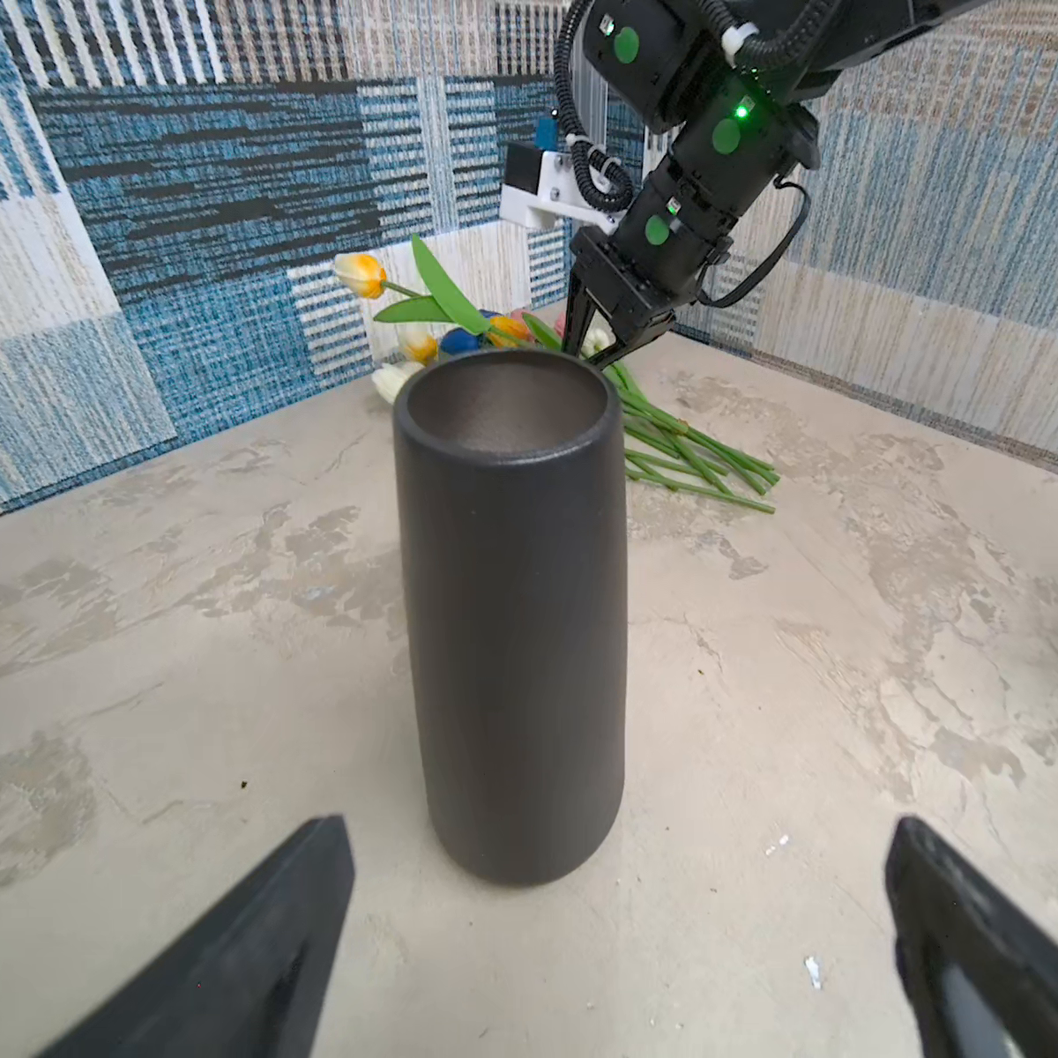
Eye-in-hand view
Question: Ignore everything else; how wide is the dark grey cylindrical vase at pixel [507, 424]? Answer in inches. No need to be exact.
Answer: 3

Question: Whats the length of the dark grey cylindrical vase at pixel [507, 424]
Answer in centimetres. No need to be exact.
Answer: 21

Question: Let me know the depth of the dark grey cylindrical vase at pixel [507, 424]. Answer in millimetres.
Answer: 208

